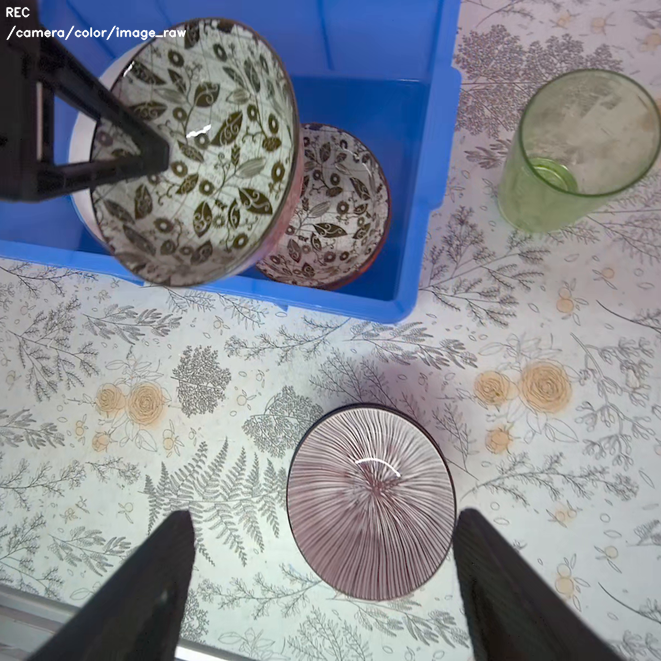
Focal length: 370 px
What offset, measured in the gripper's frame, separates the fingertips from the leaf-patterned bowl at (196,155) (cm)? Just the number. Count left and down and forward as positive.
7.4, -7.1, 18.0
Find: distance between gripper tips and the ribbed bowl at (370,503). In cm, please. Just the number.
21.6
